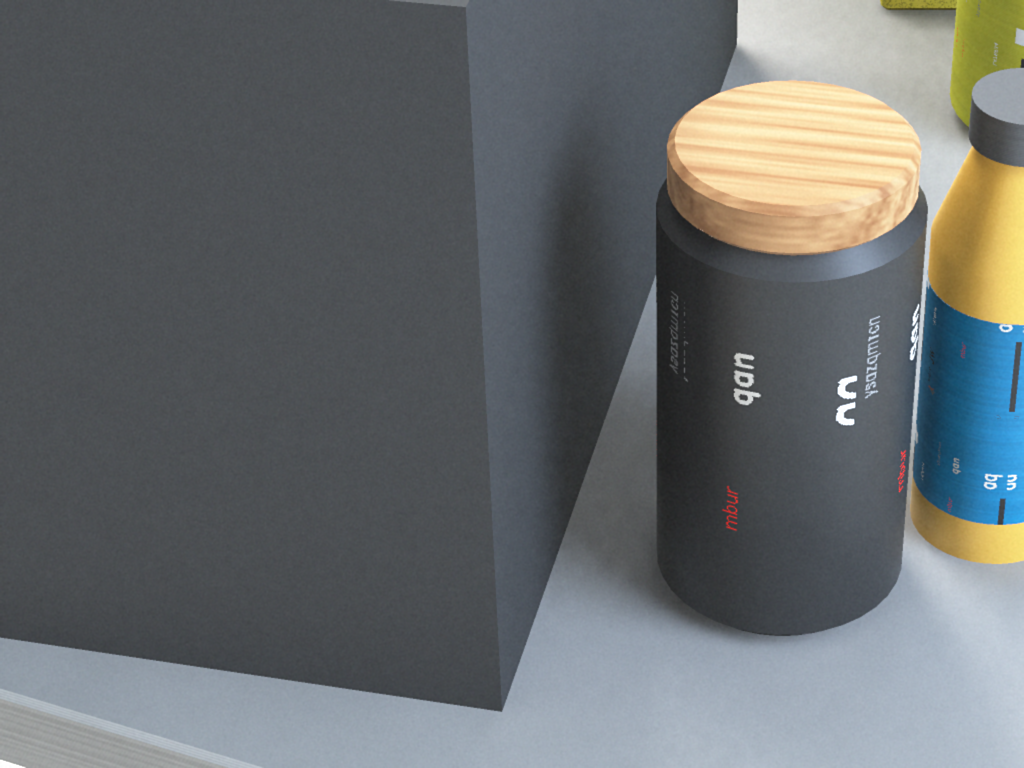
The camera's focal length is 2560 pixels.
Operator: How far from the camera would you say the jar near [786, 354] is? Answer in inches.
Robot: 26
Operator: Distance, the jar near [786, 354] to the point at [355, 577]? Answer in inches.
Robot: 5
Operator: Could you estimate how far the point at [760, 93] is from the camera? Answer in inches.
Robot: 27
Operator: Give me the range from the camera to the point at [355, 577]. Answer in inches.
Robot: 27
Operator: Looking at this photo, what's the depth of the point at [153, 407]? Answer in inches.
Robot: 27
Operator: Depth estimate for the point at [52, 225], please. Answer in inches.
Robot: 25
